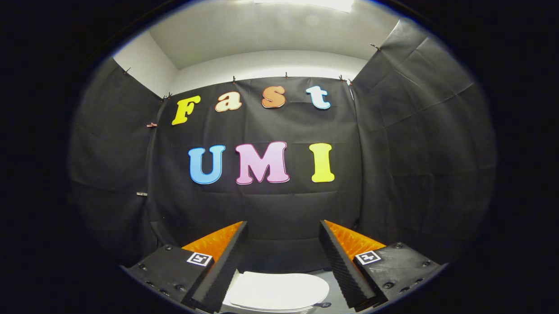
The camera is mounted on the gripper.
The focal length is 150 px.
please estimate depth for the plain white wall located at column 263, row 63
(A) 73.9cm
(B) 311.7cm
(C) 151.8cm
C
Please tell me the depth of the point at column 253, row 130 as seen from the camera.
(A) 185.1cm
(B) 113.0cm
B
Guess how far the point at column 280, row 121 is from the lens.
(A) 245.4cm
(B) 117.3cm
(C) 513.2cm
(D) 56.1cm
B
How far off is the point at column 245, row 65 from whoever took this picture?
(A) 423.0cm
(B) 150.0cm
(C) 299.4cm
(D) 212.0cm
B
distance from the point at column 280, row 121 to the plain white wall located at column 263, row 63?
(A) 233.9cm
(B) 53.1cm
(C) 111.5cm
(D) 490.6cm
C
